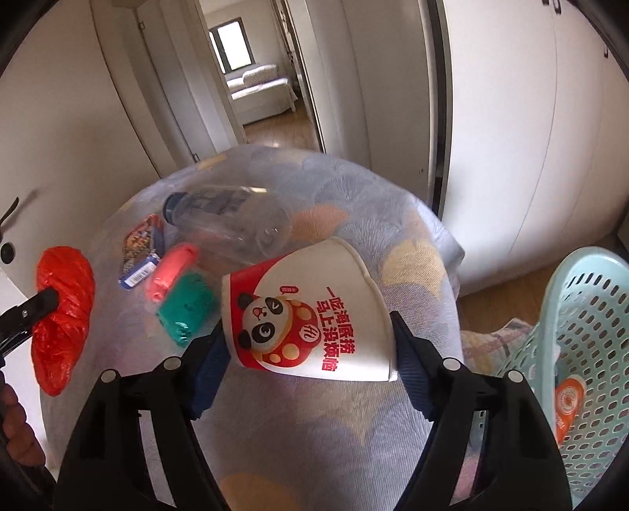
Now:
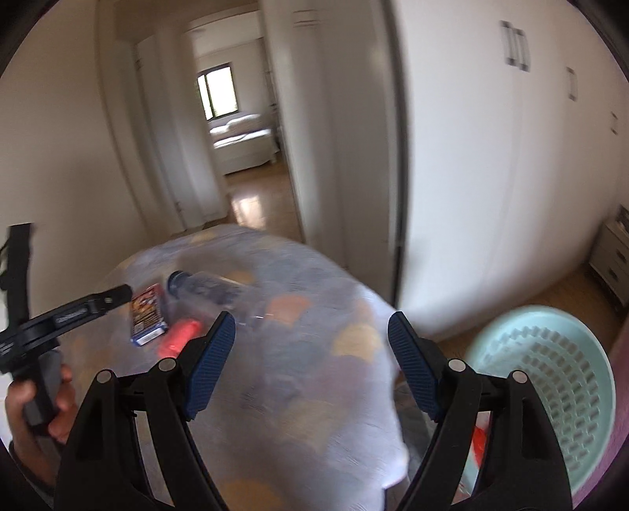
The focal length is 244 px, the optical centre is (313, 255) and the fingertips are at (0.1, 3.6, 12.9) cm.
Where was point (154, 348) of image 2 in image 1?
[144, 288]
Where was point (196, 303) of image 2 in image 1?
[194, 223]
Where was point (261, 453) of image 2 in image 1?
[277, 440]
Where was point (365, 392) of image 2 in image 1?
[433, 337]
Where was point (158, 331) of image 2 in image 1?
[149, 266]
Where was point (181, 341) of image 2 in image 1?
[169, 272]
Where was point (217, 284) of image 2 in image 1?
[219, 193]
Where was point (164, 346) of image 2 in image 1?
[152, 282]
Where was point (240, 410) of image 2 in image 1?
[254, 373]
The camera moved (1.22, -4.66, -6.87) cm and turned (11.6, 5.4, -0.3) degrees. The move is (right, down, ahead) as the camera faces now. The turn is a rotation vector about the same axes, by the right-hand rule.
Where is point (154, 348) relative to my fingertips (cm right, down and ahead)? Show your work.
In image 1: (144, 288)
Lens distortion: too large to triangulate
Depth by eye ≈ 24.6 cm
Right of the camera ≈ -20.3 cm
Down from the camera ≈ 11.8 cm
From the fingertips = (right, down, depth) − fingertips = (-20.3, 11.8, 24.6) − (0.1, 3.6, 12.9) = (-20.4, 8.2, 11.7) cm
Between the fingers? no
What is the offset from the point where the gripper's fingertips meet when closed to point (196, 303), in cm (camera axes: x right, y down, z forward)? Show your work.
In image 1: (194, 223)
Lens distortion: too large to triangulate
Depth by eye ≈ 25.4 cm
Right of the camera ≈ -13.4 cm
Down from the camera ≈ 5.5 cm
From the fingertips = (right, down, depth) − fingertips = (-13.4, 5.5, 25.4) − (0.1, 3.6, 12.9) = (-13.5, 1.9, 12.5) cm
Between the fingers? no
